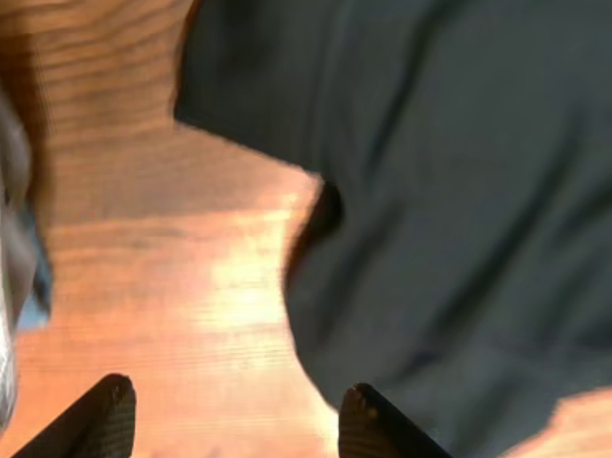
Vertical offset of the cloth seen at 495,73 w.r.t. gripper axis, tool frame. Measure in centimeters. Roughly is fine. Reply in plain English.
You need 3 centimeters up.
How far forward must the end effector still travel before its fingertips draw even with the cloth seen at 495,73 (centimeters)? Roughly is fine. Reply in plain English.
16 centimeters more.
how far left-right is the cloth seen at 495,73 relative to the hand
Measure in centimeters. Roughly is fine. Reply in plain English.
11 centimeters right, approximately.
